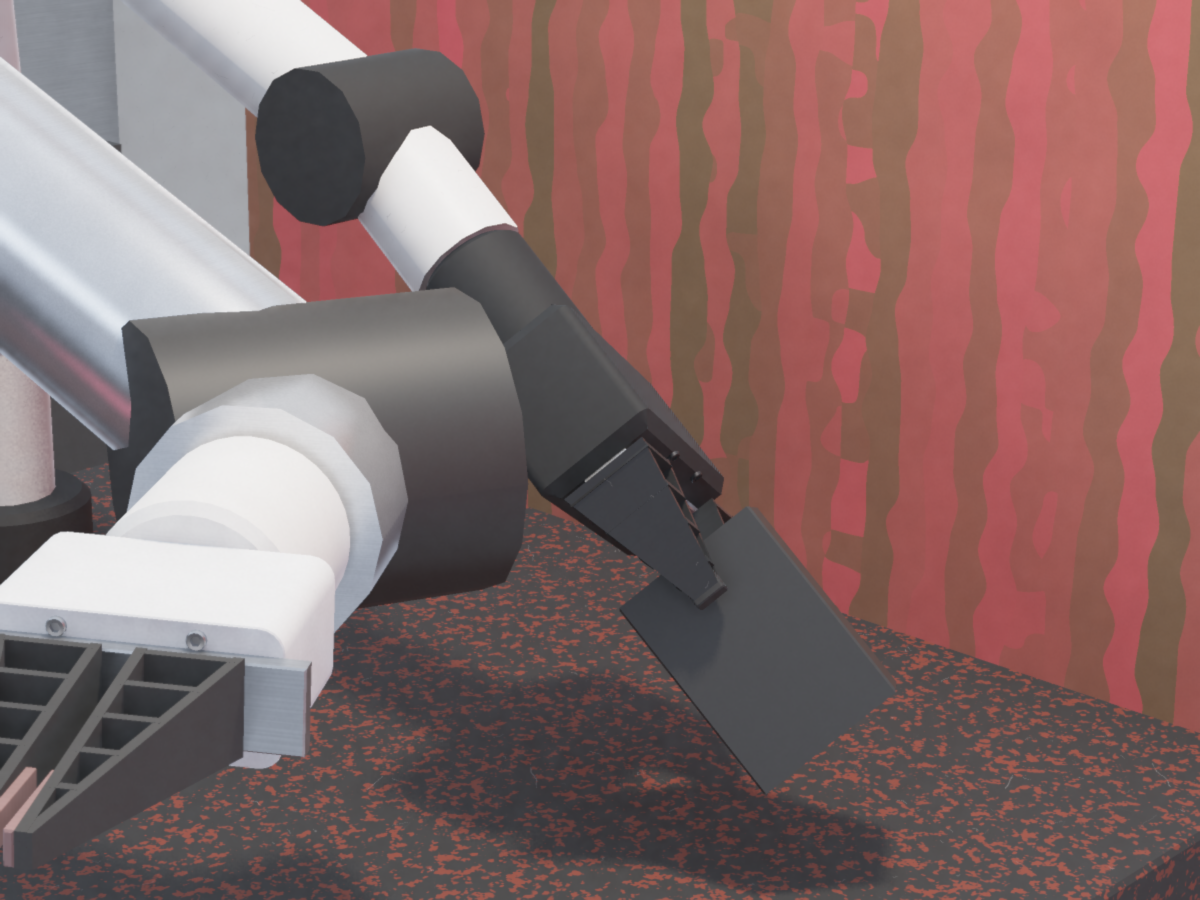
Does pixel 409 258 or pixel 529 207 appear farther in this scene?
pixel 529 207

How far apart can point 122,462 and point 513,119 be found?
1.548 ft

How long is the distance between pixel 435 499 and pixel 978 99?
0.378 meters

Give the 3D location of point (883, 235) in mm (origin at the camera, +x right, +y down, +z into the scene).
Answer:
(121, -91, 1066)

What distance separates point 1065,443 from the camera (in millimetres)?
1026

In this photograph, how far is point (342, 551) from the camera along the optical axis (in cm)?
69.0

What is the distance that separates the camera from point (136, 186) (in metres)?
0.788

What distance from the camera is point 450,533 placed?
2.454ft

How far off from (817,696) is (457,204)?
0.230 metres

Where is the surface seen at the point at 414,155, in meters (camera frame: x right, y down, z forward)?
(-0.070, -0.111, 0.943)

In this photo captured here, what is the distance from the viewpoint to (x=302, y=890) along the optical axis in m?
0.876

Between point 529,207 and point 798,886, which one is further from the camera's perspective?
point 529,207

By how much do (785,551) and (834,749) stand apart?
0.155 metres

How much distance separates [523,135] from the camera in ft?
3.947

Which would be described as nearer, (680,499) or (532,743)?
(680,499)

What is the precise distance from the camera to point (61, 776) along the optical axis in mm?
529

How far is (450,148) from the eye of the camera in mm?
955
